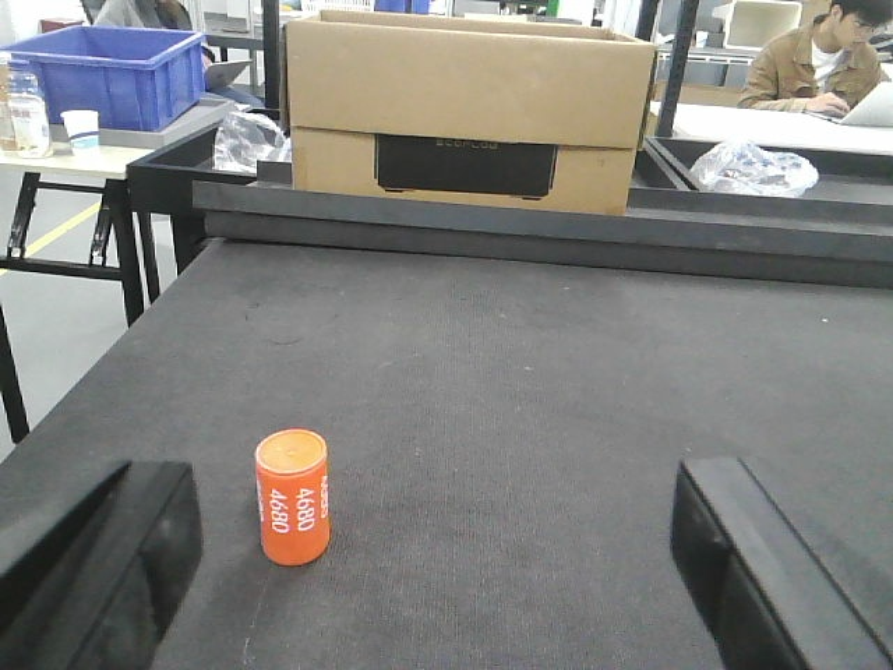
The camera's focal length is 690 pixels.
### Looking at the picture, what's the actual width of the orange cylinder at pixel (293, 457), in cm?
approximately 4 cm

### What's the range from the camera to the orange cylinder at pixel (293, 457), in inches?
approximately 18 in

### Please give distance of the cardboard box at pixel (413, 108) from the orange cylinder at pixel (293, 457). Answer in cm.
approximately 58 cm

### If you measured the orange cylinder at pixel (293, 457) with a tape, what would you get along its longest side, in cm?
approximately 9 cm

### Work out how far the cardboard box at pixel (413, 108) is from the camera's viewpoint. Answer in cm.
approximately 90 cm

